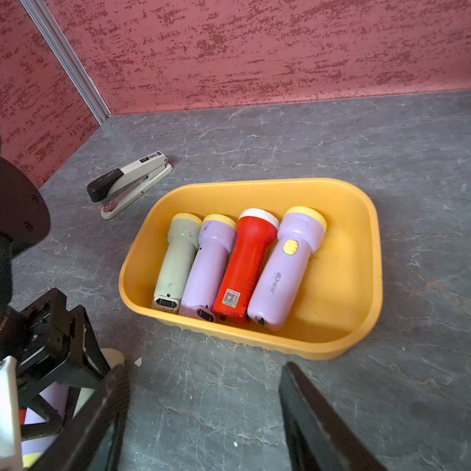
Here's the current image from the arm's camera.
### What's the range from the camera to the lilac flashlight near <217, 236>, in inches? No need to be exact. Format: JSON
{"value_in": 12}

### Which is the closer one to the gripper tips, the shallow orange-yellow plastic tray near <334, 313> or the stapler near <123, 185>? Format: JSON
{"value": "shallow orange-yellow plastic tray"}

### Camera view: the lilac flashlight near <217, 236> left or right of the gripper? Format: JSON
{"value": "right"}

